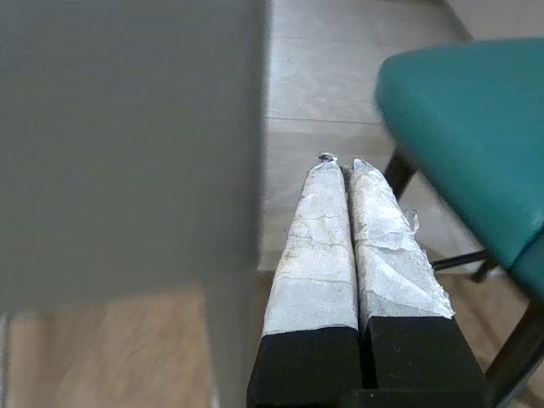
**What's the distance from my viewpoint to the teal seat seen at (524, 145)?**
approximately 38 cm

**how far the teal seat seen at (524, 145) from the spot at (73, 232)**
approximately 37 cm

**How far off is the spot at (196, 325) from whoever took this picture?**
approximately 91 cm

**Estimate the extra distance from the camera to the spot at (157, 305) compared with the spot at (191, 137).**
approximately 68 cm

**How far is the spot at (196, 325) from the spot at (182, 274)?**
approximately 59 cm

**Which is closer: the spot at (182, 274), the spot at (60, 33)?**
the spot at (60, 33)

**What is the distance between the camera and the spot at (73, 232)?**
approximately 29 cm

